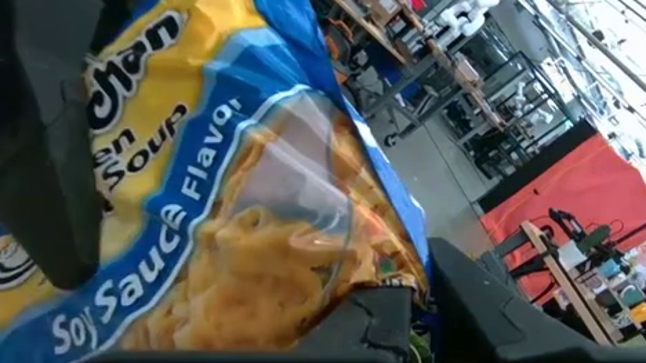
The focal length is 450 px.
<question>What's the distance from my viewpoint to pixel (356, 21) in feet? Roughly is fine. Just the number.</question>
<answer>11</answer>
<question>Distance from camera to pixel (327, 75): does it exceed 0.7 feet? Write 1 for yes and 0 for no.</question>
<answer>0</answer>
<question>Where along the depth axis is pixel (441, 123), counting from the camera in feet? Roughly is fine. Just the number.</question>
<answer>17</answer>
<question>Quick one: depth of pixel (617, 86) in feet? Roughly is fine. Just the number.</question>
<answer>14</answer>
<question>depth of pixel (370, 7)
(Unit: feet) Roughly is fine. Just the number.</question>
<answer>12</answer>
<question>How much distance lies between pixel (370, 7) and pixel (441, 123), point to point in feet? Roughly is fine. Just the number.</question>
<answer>7</answer>
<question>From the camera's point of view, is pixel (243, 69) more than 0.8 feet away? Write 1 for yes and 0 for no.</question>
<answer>0</answer>
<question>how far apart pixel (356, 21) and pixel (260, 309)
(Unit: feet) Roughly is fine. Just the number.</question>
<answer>12</answer>
